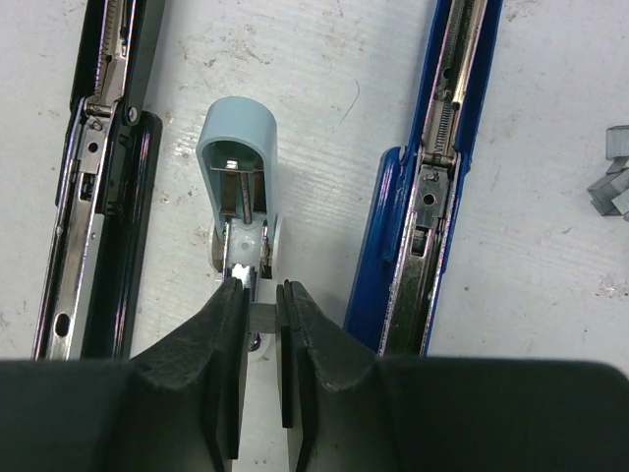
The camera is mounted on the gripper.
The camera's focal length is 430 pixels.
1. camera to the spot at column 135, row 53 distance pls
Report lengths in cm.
Roughly 16.1 cm.
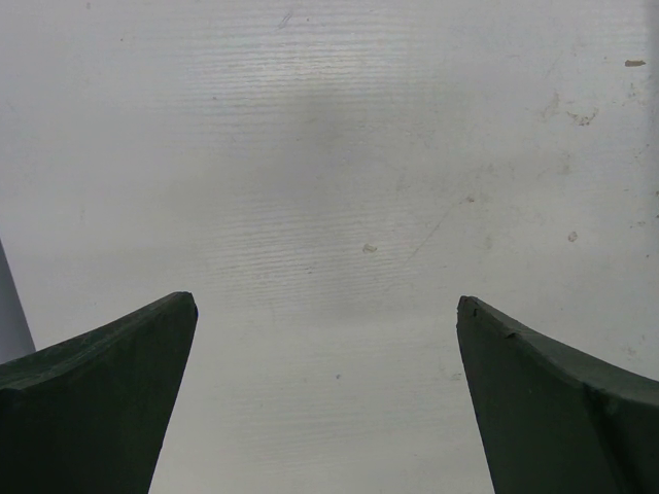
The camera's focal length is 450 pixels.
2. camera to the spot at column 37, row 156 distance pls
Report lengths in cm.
Roughly 26.5 cm.
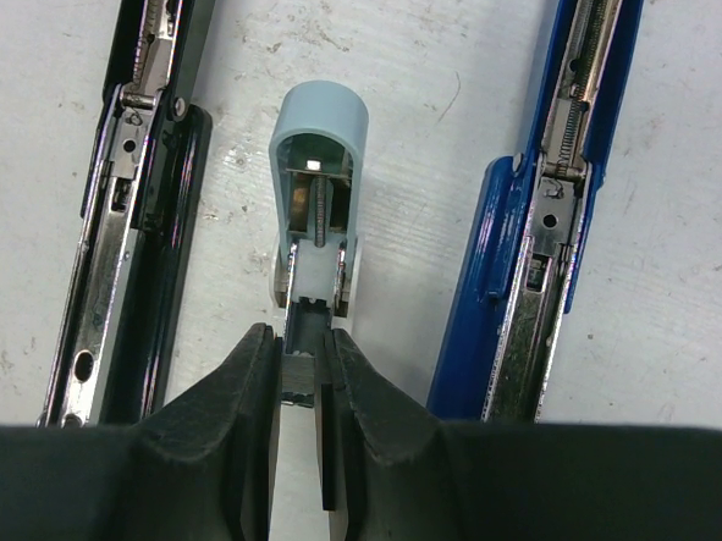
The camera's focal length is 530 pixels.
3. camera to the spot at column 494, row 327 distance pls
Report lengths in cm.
Roughly 16.6 cm.
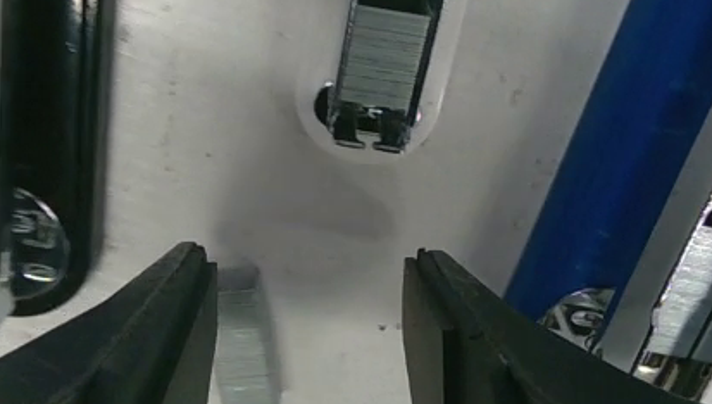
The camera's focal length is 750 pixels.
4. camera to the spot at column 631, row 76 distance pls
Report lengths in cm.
Roughly 13.8 cm.
